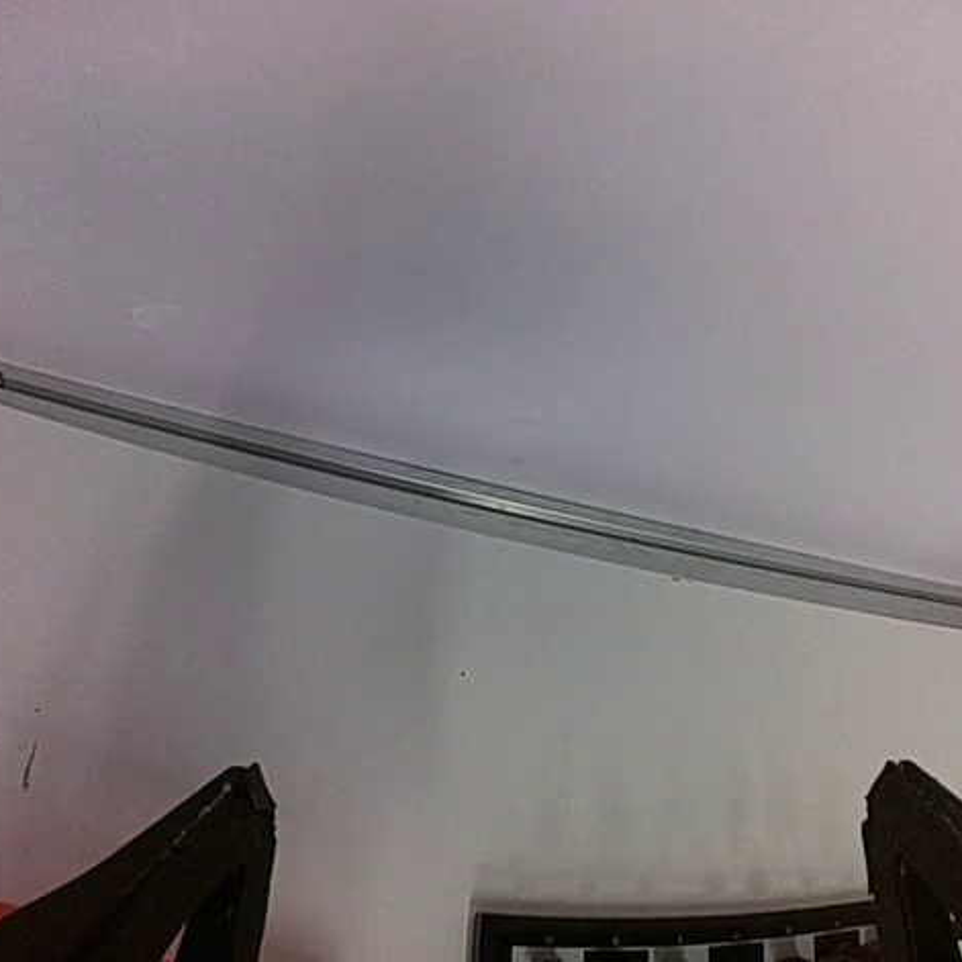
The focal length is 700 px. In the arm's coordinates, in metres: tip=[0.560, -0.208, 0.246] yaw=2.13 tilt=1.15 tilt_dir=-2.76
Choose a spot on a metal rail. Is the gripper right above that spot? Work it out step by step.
Metal rail: pixel (548, 517)
Where the gripper would land: (379, 885)
Error right in the picture ≈ 0.077 m
Error up in the picture ≈ 0.222 m
Picture right, in the arm's axes = (cos(yaw), sin(yaw)) = (cos(2.13), sin(2.13)) = (-0.531, 0.848)
Picture up, in the arm's axes = (-sin(yaw), cos(yaw)) = (-0.848, -0.531)
Move = error right * picture right + error up * picture up = 0.077 * (-0.531, 0.848) + 0.222 * (-0.848, -0.531) = (-0.229, -0.053) m
New position = tip + move = (0.560, -0.208) + (-0.229, -0.053) = (0.331, -0.261) m
Distance to move = sqrt((-0.229)^2 + (-0.053)^2) = 0.235 m
Lined up (within 0.02 m)? 0.235 >= 0.02, so no
